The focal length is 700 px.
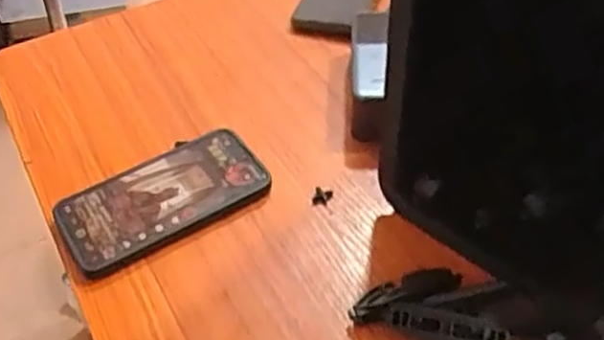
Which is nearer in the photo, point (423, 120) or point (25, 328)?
point (423, 120)

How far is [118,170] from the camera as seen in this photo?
1.906 ft

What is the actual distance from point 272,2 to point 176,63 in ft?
0.421

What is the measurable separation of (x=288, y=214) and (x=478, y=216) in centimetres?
14.8

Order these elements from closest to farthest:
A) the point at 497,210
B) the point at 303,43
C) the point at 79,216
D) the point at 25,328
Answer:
the point at 497,210 < the point at 79,216 < the point at 303,43 < the point at 25,328

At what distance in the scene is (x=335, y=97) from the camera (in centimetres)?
65.8

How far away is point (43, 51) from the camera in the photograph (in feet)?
2.373

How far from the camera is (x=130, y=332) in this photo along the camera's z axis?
0.482 meters

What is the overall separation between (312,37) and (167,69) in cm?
15.4

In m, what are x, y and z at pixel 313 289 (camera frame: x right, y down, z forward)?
(0.008, 0.085, 0.506)

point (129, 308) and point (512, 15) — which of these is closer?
point (129, 308)

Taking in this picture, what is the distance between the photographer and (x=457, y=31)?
56.7 cm

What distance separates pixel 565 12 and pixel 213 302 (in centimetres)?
36.0

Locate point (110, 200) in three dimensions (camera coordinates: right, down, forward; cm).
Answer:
(-15.3, 2.4, 56.0)

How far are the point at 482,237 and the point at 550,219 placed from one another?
0.047 meters

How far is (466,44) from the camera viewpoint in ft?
1.887

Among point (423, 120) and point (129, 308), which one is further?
point (423, 120)

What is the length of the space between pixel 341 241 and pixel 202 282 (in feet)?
0.355

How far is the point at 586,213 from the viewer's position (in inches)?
18.81

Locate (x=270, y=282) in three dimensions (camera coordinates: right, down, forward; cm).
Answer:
(-2.3, 8.0, 51.0)

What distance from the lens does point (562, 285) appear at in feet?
1.556

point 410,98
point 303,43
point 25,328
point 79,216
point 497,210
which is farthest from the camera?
point 25,328

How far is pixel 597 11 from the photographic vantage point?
1.852ft
